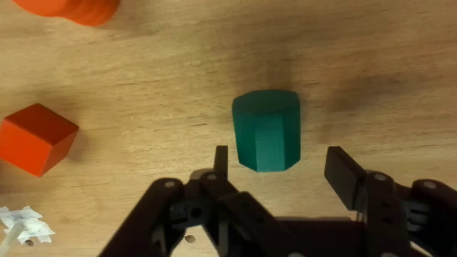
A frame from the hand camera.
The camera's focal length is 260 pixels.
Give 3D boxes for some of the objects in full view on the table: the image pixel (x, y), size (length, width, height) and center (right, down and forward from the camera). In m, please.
green octagonal block: [267, 123], [0.038, 0.036, 0.038], [0.023, -0.002, 0.157] m

